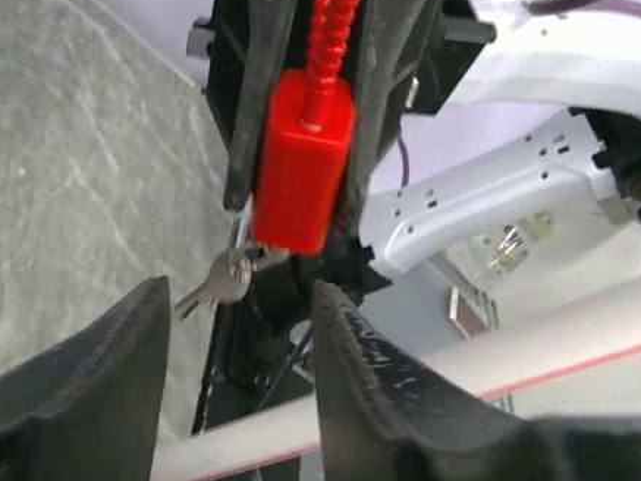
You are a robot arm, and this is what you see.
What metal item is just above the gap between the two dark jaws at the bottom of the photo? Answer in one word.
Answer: Keys
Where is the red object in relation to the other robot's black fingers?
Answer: The red object is held between the black fingers.
Which sits in front relative to the camera, the surface at column 129, row 449 or the spot at column 301, row 176?
Answer: The surface at column 129, row 449
Going by depth from the camera, is the surface at column 556, row 10 the nearer one relative to the surface at column 326, row 201?
Answer: No
Camera-to-surface at column 91, row 12 range?
Answer: ~63.6 cm
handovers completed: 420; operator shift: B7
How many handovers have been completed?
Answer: 420 handovers
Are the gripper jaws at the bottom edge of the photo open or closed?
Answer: Open
